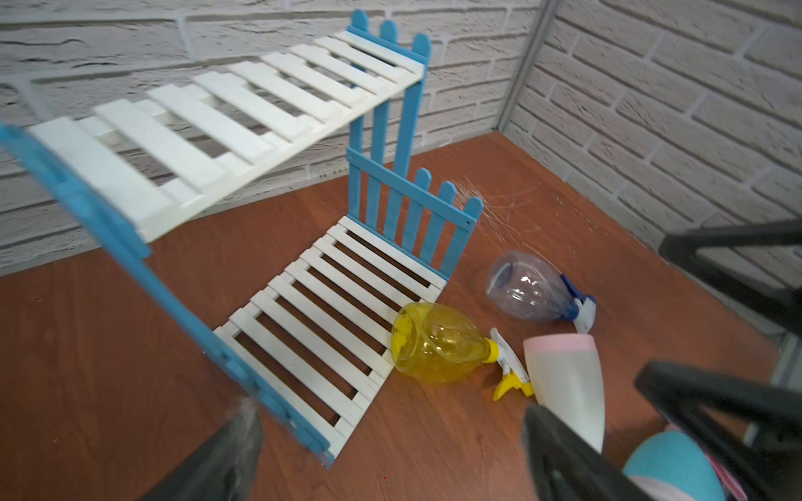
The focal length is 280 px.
[request] Give the along-axis distance from the fingertip plane to the cream-white plastic spray bottle.
[reply] approx. 7.2 inches
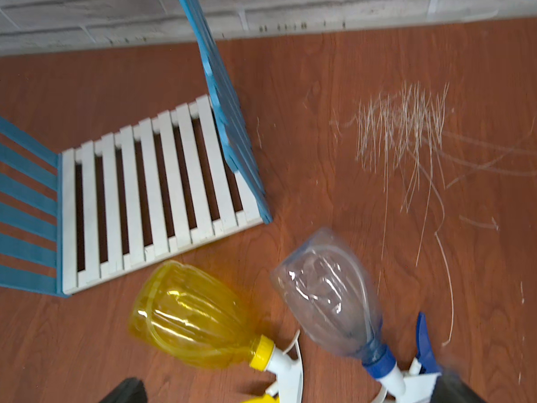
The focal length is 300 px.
[request] Give the along-axis distance from the fingertip plane to the yellow container at (198,318).
[reply] approx. 6.7 inches
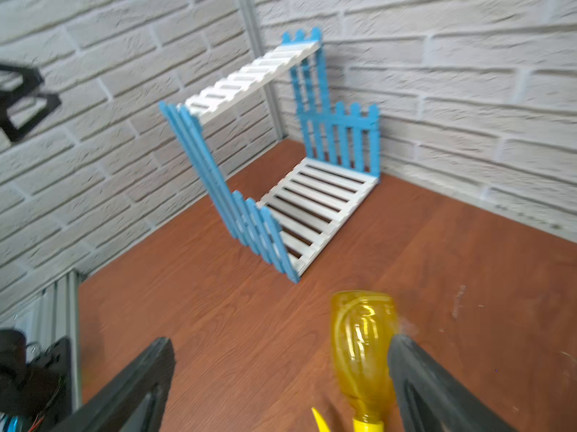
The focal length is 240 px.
[request] Give the along-axis distance from the fingertip plane to the yellow bottle at (361,347).
[reply] approx. 4.9 inches
